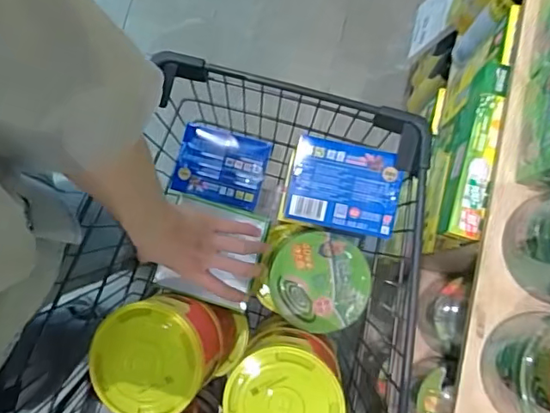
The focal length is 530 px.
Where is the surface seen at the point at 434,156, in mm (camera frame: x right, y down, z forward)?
(287, -90, 970)

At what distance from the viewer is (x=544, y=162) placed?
0.619m

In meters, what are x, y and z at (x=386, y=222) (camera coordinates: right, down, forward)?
(0.135, 0.020, 0.650)

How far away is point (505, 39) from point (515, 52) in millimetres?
45

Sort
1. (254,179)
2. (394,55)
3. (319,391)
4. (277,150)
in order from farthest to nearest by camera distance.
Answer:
(394,55), (277,150), (254,179), (319,391)

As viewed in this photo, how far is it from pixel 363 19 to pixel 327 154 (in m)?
1.056

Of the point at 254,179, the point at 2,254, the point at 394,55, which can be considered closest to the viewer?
the point at 2,254

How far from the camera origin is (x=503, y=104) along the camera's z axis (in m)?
0.735

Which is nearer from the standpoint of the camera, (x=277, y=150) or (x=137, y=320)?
(x=137, y=320)

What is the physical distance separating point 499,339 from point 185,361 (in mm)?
367

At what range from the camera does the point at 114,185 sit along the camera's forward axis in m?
0.447

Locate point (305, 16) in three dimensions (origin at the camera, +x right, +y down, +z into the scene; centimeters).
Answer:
(9.2, -57.7, 160.2)

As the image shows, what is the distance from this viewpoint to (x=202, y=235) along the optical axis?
2.056 feet

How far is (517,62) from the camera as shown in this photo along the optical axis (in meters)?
0.729

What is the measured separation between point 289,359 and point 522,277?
0.291m

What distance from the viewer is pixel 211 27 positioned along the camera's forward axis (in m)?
1.607

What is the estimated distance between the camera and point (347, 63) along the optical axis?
1.574 m

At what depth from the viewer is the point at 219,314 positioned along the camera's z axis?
2.575 feet

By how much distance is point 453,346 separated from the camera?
856mm

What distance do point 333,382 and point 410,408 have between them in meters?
0.375

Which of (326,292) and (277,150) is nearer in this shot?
(326,292)

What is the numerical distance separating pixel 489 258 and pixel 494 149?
0.492ft

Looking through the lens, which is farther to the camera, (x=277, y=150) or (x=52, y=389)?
(x=277, y=150)
